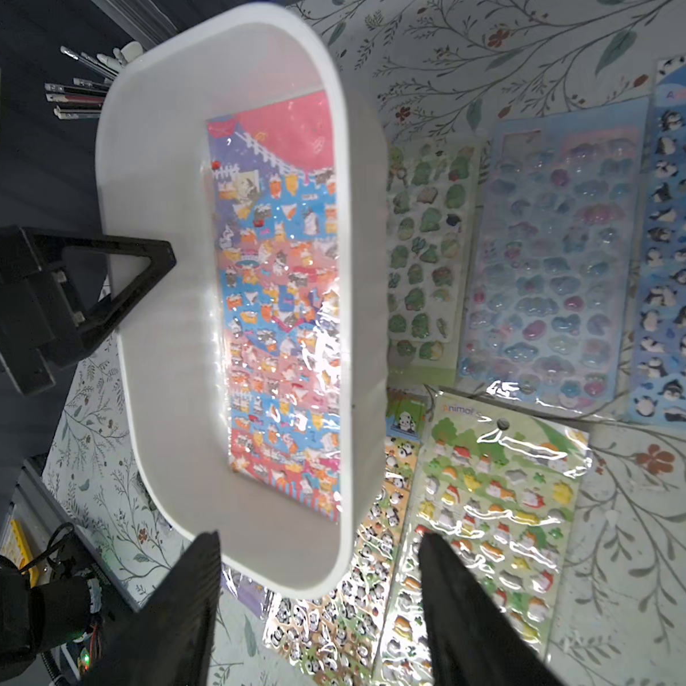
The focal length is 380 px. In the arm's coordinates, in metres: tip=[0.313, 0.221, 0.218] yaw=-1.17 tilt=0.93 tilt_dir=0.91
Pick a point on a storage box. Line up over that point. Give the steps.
Storage box: pixel (171, 385)
Going straight down, the gripper lands at: (492, 502)
Offset right in the image: about -0.163 m
Offset up in the image: about 0.067 m
Image right, in the arm's axes = (cos(yaw), sin(yaw)) = (cos(-1.17), sin(-1.17)) = (0.390, -0.921)
Image up, in the arm's axes = (-sin(yaw), cos(yaw)) = (0.921, 0.390)
Move = offset right * image right + offset up * image up = -0.163 * (0.390, -0.921) + 0.067 * (0.921, 0.390) = (-0.002, 0.176) m
Goal = tip + move = (0.313, 0.221) + (-0.002, 0.176) = (0.311, 0.397) m
Length of the move = sqrt((-0.002)^2 + 0.176^2) = 0.176 m
Lined up already (within 0.02 m)? 0.176 >= 0.02, so no
